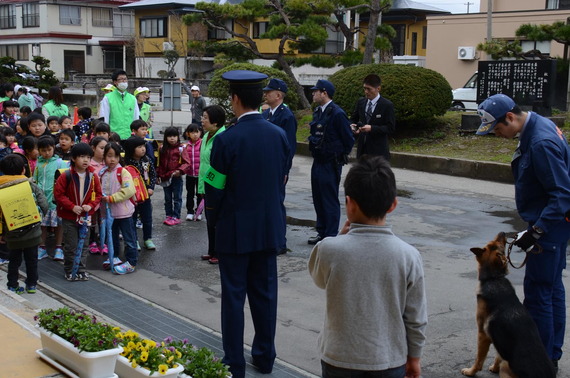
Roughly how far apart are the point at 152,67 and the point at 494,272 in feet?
153

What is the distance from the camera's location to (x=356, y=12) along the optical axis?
81.6 feet

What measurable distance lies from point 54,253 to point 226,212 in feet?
14.6

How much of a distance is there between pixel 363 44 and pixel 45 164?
1674cm

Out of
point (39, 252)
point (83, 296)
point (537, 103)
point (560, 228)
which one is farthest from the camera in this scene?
point (537, 103)

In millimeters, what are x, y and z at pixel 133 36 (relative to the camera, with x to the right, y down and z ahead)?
(-11587, -11662, 52199)

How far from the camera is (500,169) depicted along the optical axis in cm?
1386

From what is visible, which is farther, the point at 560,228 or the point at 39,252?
the point at 39,252

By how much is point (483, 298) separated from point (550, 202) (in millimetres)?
782

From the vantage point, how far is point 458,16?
35.0 meters

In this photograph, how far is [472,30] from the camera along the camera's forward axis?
3457cm

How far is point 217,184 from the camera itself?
15.5 ft

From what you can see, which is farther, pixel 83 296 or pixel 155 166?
pixel 155 166

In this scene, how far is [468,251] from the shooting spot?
8425mm

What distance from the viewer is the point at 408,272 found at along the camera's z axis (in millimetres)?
2882

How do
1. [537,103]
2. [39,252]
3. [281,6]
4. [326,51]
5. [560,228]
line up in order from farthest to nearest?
[326,51], [281,6], [537,103], [39,252], [560,228]

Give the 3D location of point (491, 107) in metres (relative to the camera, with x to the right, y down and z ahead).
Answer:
(1.44, -0.57, 4.77)

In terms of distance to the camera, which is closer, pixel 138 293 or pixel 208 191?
pixel 208 191

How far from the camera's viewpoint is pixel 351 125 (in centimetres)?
881

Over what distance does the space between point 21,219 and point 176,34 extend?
4217 cm

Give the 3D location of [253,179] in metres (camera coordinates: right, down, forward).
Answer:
(-0.22, -0.06, 4.72)

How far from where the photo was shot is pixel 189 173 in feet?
32.2

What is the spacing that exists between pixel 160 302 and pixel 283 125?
8.59 ft
